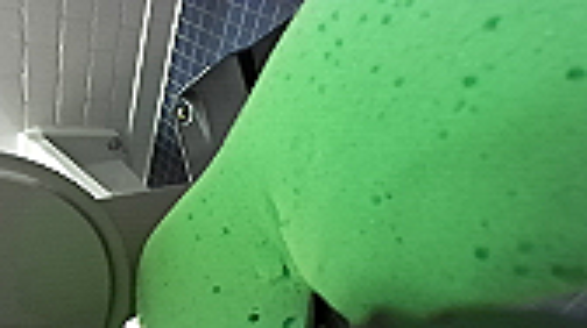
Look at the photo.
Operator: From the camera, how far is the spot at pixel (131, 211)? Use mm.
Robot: Approx. 173 mm.
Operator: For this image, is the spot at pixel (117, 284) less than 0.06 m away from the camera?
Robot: No.
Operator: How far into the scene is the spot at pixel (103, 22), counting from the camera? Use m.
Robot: Approx. 0.993 m.
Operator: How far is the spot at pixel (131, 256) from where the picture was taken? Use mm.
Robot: Approx. 154 mm.
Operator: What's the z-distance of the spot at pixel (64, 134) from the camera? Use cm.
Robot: Approx. 99.3 cm.
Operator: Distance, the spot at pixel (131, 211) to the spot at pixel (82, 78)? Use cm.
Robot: Approx. 109.3 cm.
